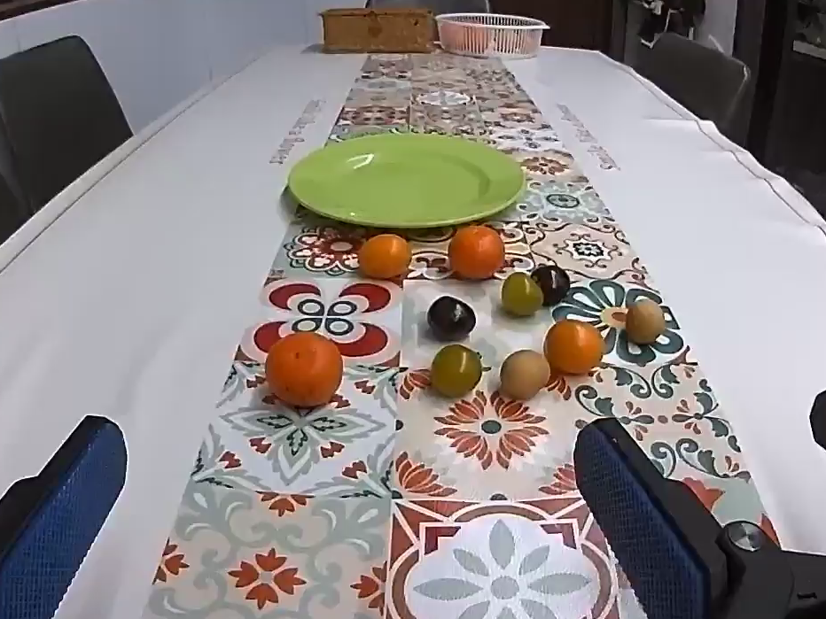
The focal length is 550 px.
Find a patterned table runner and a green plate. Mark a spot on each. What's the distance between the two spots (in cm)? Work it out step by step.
Patterned table runner: at (393, 614), depth ≈ 18.5 cm
Green plate: at (393, 178), depth ≈ 53.2 cm
Difference across the image ≈ 22.6 cm
Depth difference = 53.2 − 18.5 = 34.7 cm
Distance = √(difference across the image² + depth difference²) = √(22.6² + 34.7²) = 41.4 cm
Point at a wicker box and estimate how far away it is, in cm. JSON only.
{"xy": [348, 30], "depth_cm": 116.6}
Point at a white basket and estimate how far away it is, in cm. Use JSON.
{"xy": [471, 34], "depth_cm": 110.8}
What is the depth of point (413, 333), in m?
0.337
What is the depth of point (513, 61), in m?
1.072
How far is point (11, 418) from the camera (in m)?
0.279
